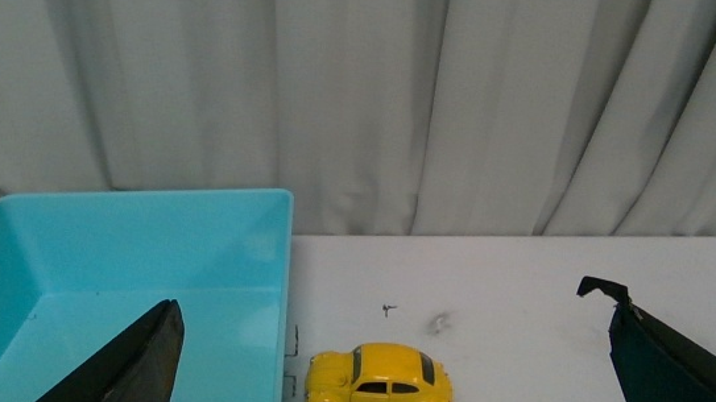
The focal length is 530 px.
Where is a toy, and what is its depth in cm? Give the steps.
Pixel: (379, 380)
Opposite edges: (306, 378), (450, 385)
Span in the image = sqrt((450 - 306)^2 + (385 - 378)^2) = 144 px
Physical span ≈ 10.2 cm
Distance from the camera = focal length * physical span / span in the image = 530 * 10.2 / 144 = 37.5 cm
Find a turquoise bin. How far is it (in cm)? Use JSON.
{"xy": [53, 272], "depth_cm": 46.4}
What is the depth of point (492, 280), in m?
0.507
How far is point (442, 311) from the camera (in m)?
0.469
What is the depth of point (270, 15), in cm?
41.3
